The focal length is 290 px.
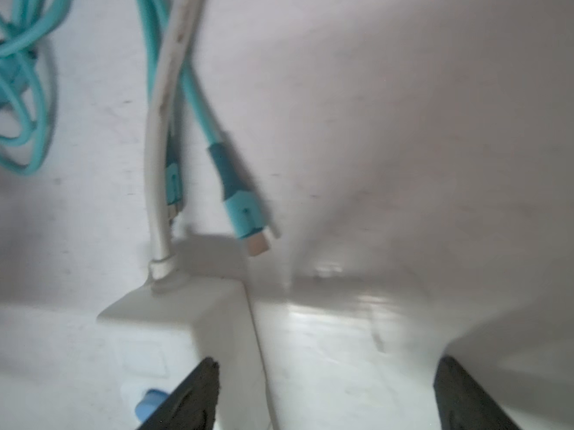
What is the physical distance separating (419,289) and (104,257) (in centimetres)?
14.7

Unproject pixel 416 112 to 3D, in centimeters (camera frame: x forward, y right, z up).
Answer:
(7.4, 3.6, 2.6)

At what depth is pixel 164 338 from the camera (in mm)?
104

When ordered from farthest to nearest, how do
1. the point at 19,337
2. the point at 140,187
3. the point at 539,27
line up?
the point at 19,337
the point at 140,187
the point at 539,27

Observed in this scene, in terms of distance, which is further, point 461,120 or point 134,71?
point 134,71

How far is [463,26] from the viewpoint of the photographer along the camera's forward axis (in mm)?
64

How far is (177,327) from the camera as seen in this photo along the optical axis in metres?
0.10

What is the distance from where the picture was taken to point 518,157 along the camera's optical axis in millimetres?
66

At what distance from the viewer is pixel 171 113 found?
114mm

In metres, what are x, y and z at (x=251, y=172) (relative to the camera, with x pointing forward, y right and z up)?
(0.105, -0.012, 0.014)

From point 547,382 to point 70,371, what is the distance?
0.25 meters

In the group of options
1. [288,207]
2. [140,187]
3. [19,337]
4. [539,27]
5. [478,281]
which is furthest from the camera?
[19,337]

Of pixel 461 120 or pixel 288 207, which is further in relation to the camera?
pixel 288 207

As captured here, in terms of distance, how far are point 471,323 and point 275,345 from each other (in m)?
0.07

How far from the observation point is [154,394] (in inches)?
4.51

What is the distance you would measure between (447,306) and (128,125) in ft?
0.44

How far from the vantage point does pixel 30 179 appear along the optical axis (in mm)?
169

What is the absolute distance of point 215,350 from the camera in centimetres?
10.6

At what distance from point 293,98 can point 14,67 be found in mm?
136

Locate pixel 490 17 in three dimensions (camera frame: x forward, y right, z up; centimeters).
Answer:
(6.1, 4.8, 4.4)

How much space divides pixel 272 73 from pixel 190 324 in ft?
0.26

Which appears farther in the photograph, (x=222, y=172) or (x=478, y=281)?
(x=222, y=172)

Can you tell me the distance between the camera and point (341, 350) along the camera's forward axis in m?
0.11
